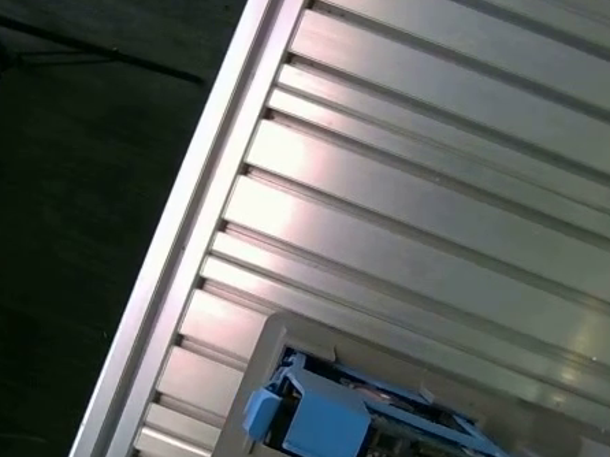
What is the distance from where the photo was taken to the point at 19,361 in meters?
1.154

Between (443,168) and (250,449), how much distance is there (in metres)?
0.216

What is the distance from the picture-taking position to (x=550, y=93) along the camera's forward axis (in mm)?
358

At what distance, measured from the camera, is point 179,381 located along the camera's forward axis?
1.133 ft

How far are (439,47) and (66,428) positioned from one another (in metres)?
1.116

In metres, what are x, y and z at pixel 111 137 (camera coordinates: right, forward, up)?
(-0.421, 1.212, 0.196)

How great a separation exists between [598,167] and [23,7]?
1.313m

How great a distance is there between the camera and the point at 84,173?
120.5 centimetres

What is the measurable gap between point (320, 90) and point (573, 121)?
0.168 metres

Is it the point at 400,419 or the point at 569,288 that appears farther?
the point at 569,288

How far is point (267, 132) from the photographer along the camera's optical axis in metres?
0.363

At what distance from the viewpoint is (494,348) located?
0.342 m

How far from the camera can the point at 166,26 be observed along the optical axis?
124.2 centimetres

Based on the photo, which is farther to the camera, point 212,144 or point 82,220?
point 82,220

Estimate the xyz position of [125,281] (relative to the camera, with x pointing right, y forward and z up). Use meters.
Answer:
(-0.385, 1.166, -0.114)

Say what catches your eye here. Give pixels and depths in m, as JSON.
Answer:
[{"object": "disk", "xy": [393, 439], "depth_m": 0.190}]

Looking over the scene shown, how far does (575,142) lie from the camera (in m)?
0.354

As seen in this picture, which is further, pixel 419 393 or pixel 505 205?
pixel 505 205
